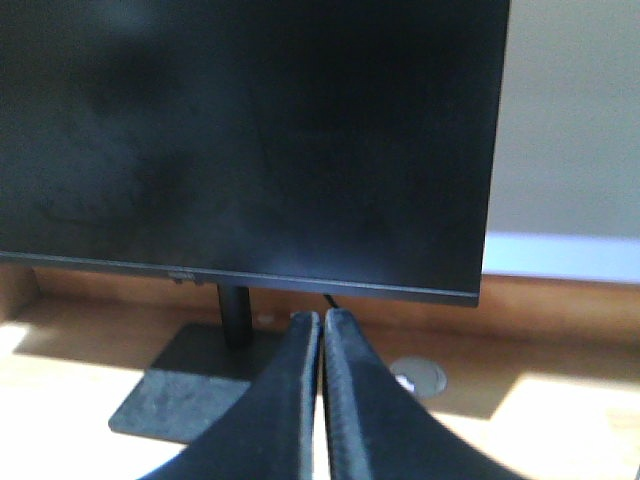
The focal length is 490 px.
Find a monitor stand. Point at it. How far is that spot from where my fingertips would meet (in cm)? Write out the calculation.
Where the fingertips would meet: pixel (321, 345), depth ≈ 12.0 cm
Monitor stand: pixel (210, 364), depth ≈ 58.7 cm
Forward = object depth − fingertip depth = 58.7 − 12.0 = 46.7 cm
Right of the fingertips ≈ -13.2 cm
Down from the fingertips ≈ 13.8 cm
Straight-line distance = √(forward² + right² + down²) = √(46.7² + (-13.2)² + 13.8²) = 50.5 cm
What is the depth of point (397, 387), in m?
0.084
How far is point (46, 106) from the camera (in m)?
0.458
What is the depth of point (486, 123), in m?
0.376
